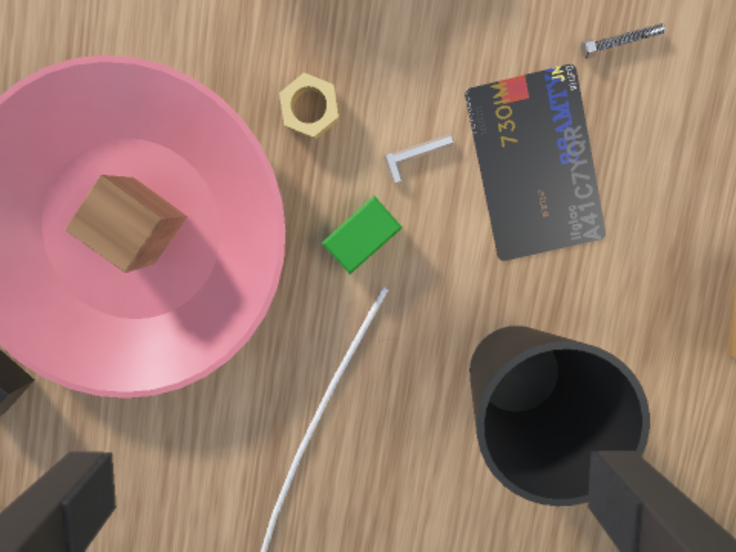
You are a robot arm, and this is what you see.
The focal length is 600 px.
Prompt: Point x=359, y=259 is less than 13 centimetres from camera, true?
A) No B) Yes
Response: A) No

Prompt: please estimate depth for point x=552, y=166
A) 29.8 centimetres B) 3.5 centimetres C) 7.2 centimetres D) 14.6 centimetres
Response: A) 29.8 centimetres

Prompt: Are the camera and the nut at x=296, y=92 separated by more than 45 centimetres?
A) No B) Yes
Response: A) No

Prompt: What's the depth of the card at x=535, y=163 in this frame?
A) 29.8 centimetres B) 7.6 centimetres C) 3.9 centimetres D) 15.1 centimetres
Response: A) 29.8 centimetres

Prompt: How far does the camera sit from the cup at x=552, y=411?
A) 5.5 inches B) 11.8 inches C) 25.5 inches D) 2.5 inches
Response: B) 11.8 inches

